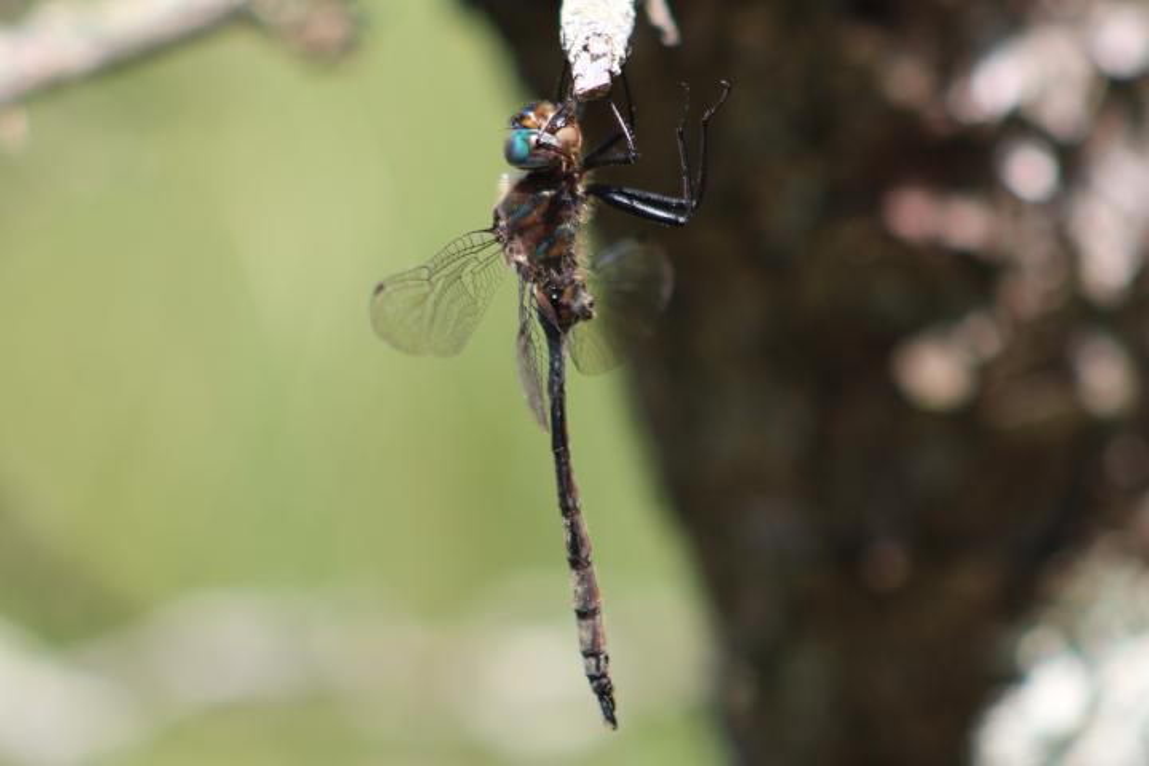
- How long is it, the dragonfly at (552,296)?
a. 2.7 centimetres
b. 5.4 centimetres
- b.
